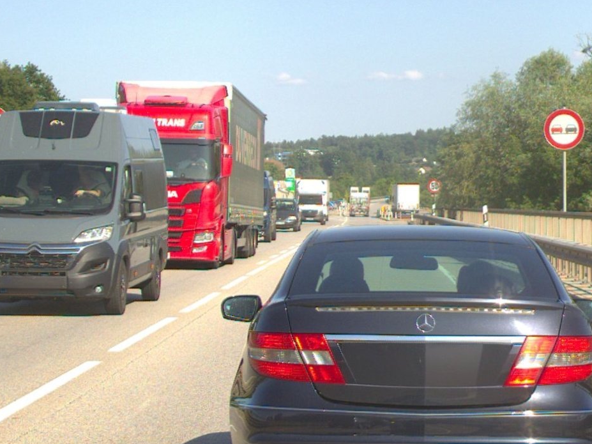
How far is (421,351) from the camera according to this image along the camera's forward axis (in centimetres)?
862

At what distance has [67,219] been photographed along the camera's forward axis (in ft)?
92.5

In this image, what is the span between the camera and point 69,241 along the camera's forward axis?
27.9m

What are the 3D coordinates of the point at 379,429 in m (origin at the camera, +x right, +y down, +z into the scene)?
(0.33, 0.82, 8.64)

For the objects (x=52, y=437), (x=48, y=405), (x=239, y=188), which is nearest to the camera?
(x=52, y=437)

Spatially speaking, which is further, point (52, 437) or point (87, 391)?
point (87, 391)

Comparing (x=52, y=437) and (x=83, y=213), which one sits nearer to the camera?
(x=52, y=437)

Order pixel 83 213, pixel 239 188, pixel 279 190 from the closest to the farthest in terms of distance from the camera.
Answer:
pixel 83 213 < pixel 239 188 < pixel 279 190

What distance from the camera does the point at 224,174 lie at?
154 feet

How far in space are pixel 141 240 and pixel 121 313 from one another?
99 cm

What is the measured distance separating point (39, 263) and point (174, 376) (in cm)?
981

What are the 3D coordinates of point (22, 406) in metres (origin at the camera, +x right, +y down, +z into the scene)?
(-1.93, 1.30, 15.61)

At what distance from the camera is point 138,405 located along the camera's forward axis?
628 inches

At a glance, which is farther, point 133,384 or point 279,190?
point 279,190

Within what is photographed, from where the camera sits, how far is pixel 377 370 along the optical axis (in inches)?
329

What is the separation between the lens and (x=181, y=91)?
1904 inches

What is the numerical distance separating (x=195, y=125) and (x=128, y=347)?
25434 millimetres

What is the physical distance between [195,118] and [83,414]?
104 ft

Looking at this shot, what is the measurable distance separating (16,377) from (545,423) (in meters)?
10.2

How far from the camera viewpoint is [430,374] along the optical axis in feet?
28.7

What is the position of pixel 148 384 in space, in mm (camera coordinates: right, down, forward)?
(-1190, 1303, 17773)

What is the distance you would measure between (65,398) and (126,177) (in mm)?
13639

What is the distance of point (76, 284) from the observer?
27640mm
